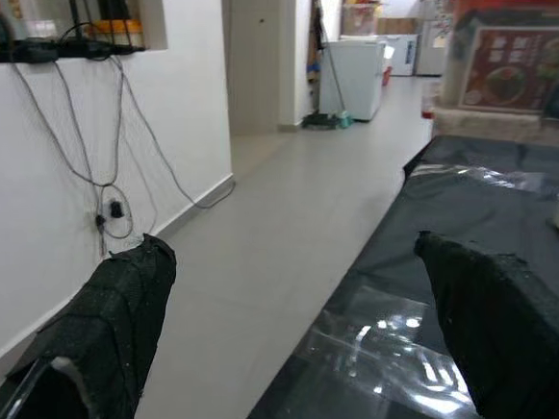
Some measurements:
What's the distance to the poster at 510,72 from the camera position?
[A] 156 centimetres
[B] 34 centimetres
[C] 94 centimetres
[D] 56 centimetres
[C] 94 centimetres

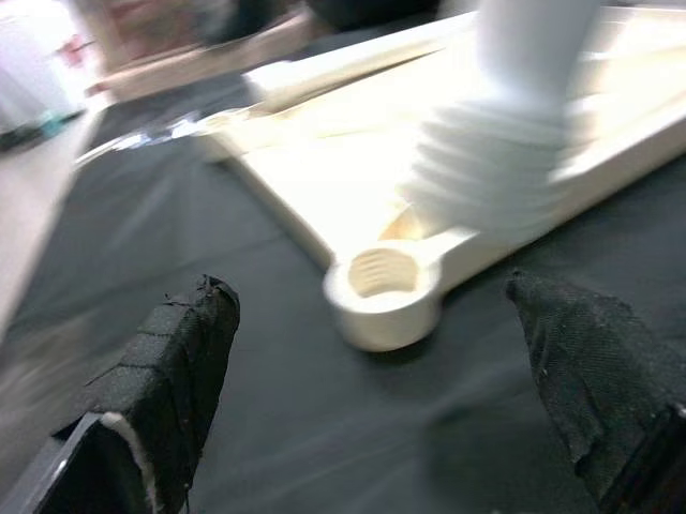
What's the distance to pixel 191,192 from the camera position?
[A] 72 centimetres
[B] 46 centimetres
[B] 46 centimetres

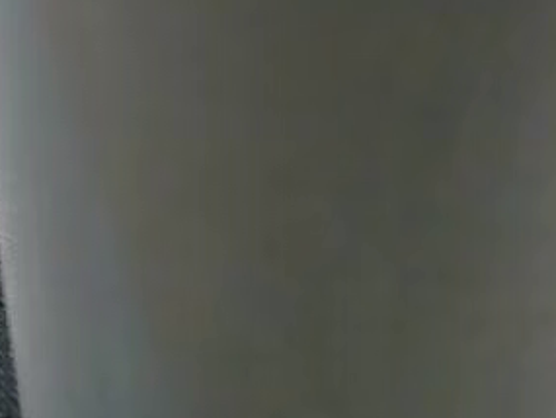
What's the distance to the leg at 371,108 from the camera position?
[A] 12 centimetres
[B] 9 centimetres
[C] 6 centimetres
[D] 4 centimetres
[D] 4 centimetres

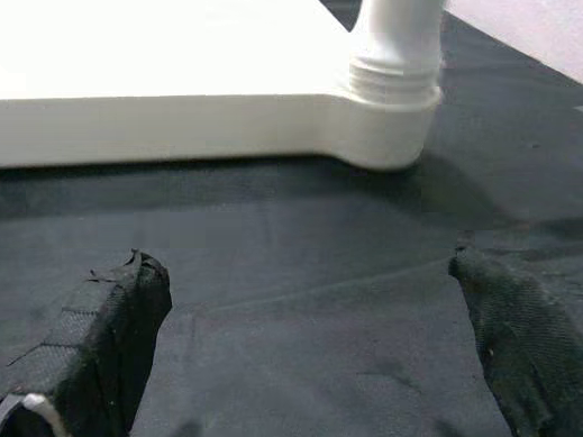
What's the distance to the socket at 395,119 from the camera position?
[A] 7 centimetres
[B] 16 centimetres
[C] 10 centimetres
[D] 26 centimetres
[D] 26 centimetres

